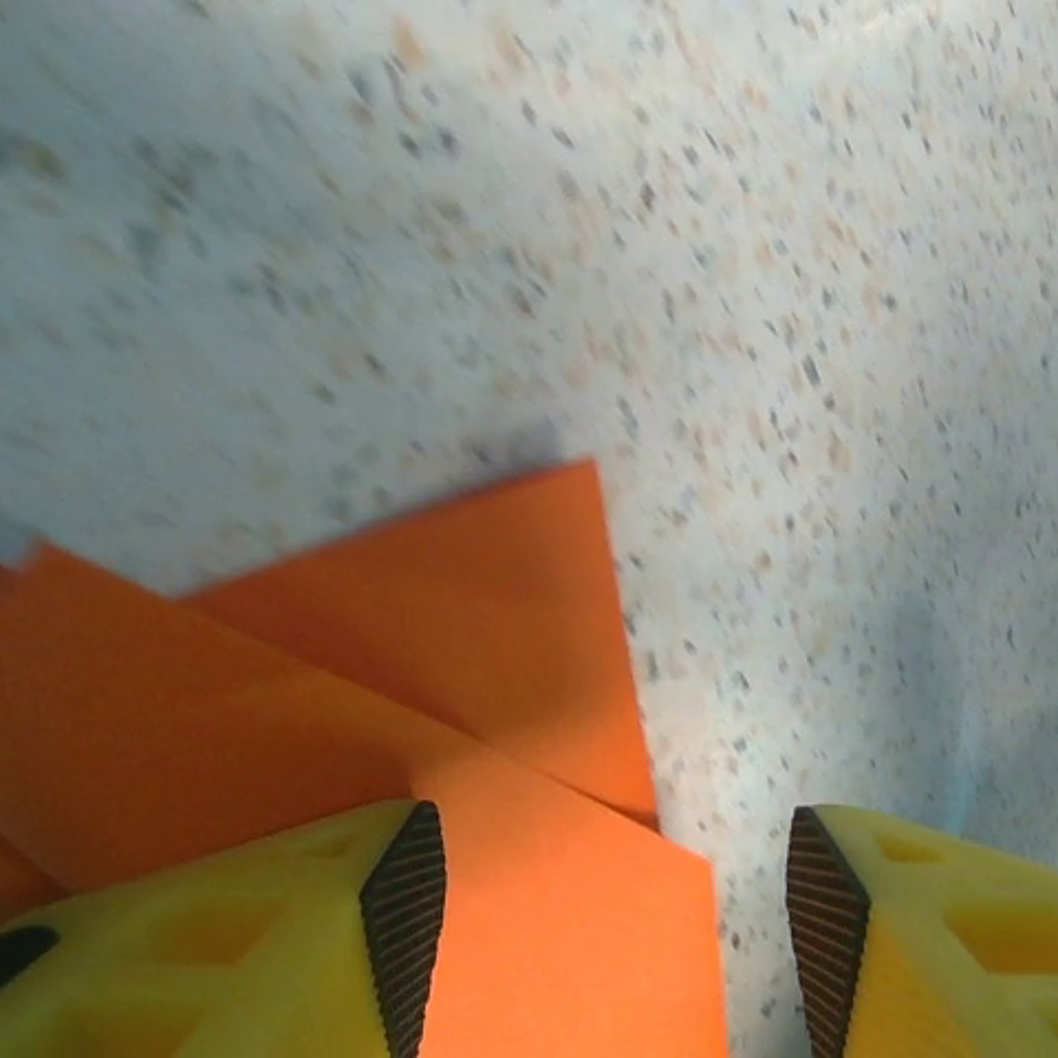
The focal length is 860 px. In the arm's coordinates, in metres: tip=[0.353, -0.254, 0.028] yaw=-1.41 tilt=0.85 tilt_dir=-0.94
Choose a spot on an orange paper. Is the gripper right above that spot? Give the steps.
Orange paper: at (472, 607)
Where the gripper would land: (507, 791)
Offset right in the image ≈ -0.005 m
Offset up in the image ≈ 0.024 m
Image right, in the arm's axes = (cos(yaw), sin(yaw)) = (cos(-1.41), sin(-1.41)) = (0.160, -0.987)
Image up, in the arm's axes = (-sin(yaw), cos(yaw)) = (0.987, 0.160)
Move = offset right · image right + offset up · image up = -0.005 · (0.160, -0.987) + 0.024 · (0.987, 0.160) = (0.023, 0.009) m
Goal = tip + move = (0.353, -0.254) + (0.023, 0.009) = (0.376, -0.245) m
Distance to move = √(0.023² + 0.009²) = 0.025 m
Lined up (within 0.02 m)? 0.025 ≥ 0.02, so no
